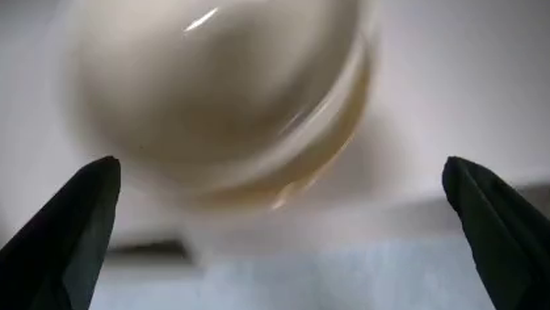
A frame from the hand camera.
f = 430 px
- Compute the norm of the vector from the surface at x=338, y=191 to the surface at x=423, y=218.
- 28.8 cm
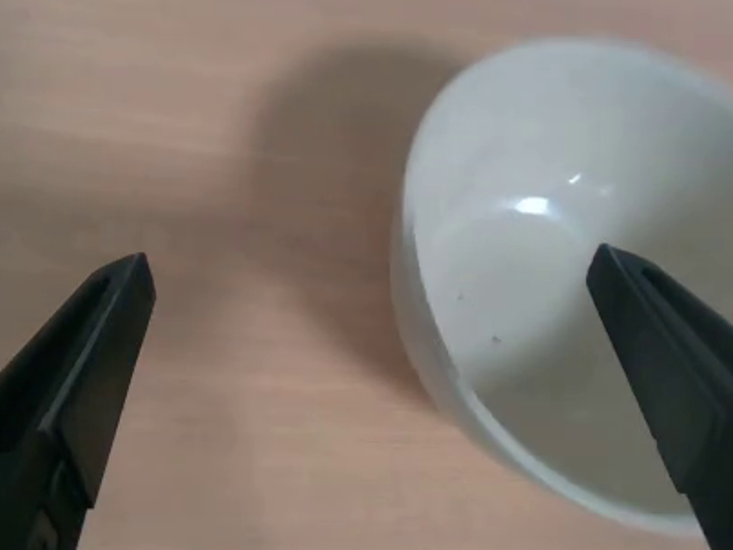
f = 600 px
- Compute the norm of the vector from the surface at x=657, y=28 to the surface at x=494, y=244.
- 17.9 cm
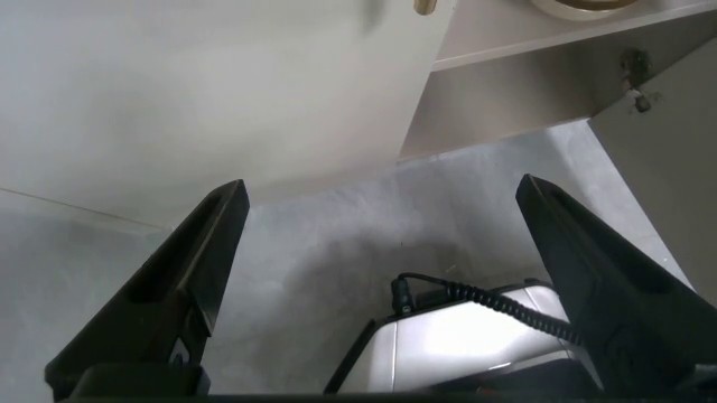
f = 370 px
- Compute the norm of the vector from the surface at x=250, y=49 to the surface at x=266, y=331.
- 57.1 cm
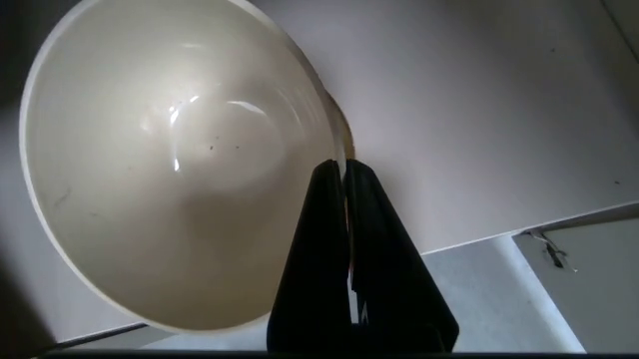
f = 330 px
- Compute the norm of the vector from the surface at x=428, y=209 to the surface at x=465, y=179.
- 2.5 cm
